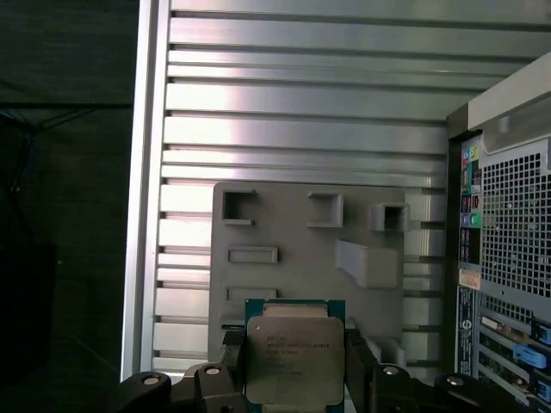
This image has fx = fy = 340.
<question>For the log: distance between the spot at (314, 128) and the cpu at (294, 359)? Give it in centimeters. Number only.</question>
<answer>30.0</answer>
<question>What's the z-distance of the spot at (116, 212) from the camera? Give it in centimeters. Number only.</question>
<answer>125.4</answer>
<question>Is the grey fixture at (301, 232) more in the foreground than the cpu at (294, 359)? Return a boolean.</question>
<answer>false</answer>
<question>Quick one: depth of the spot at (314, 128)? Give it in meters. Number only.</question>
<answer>0.399</answer>
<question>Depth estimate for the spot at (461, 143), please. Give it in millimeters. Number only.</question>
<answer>377</answer>
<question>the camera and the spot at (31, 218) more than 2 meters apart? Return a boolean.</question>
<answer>false</answer>
